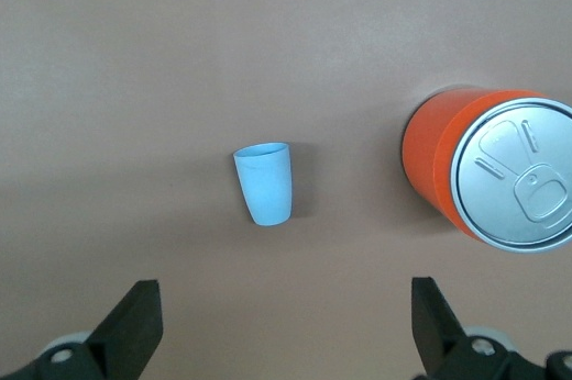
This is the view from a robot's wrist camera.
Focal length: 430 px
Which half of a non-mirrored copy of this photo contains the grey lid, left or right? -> Right
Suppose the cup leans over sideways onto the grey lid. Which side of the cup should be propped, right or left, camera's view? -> Right
